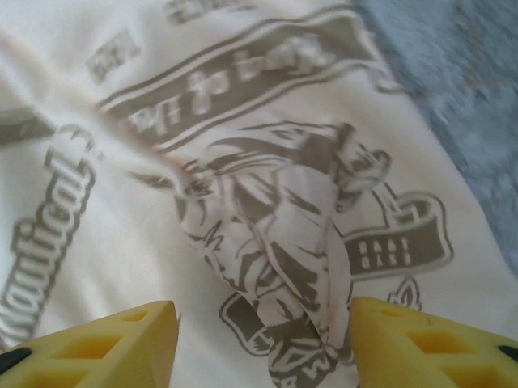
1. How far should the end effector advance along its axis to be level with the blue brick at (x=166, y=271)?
I don't see the blue brick anywhere in the frame.
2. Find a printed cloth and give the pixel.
(x=274, y=234)
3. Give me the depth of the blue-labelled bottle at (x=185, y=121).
I don't see the blue-labelled bottle anywhere in the frame.
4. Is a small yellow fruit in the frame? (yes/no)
No
